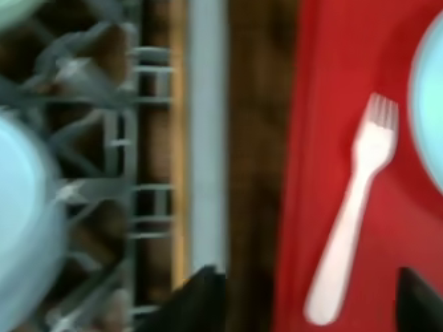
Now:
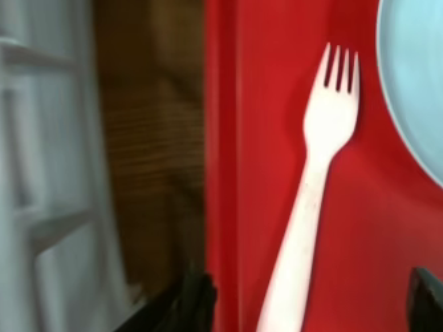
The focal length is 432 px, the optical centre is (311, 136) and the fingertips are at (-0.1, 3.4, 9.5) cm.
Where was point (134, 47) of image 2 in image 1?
[240, 83]
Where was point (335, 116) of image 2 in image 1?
[376, 145]
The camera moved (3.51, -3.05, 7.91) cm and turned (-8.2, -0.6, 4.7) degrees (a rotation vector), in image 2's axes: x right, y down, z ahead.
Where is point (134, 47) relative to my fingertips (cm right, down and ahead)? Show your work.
Match in image 1: (240, 83)
Lens distortion: small
With the camera's turn undone = (240, 83) rotated by (8.2, 0.6, -4.7) degrees = (236, 25)
Shift in x = 236 - 134 = 102 px
Pixels from centre = 236 - 311 = -75 px
Depth = (focal length × move right - pixels from centre × move ahead) / shift = (432 × 3.51 - (-75) × 7.91) / 102 = (1516.32 - (-593.25)) / 102 = 2109.57 / 102 = 20.7 cm
Right of the camera = (x - centre x) × depth / focal length = (134 - 311) × 20.7 / 432 = -8.5 cm
Down from the camera = (y - centre y) × depth / focal length = (47 - 136) × 20.7 / 432 = -4.3 cm
From the fingertips = (right, down, depth) - fingertips = (-8.5, -4.3, 20.7) - (-0.1, 3.4, 9.5) = (-8.4, -7.7, 11.2) cm
Between the fingers? no
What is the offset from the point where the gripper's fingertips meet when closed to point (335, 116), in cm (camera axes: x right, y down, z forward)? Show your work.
Match in image 1: (376, 145)
Lens distortion: small
With the camera's turn undone = (376, 145) rotated by (8.2, 0.6, -4.7) degrees = (379, 77)
Shift in x = 379 - 335 = 44 px
Pixels from centre = 379 - 311 = 68 px
Depth = (focal length × move right - pixels from centre × move ahead) / shift = (432 × 3.51 - 68 × 7.91) / 44 = (1516.32 - 537.88) / 44 = 978.44 / 44 = 22.2 cm
Right of the camera = (x - centre x) × depth / focal length = (335 - 311) × 22.2 / 432 = 1.2 cm
Down from the camera = (y - centre y) × depth / focal length = (116 - 136) × 22.2 / 432 = -1.0 cm
From the fingertips = (right, down, depth) - fingertips = (1.2, -1.0, 22.2) - (-0.1, 3.4, 9.5) = (1.3, -4.4, 12.7) cm
Between the fingers? no
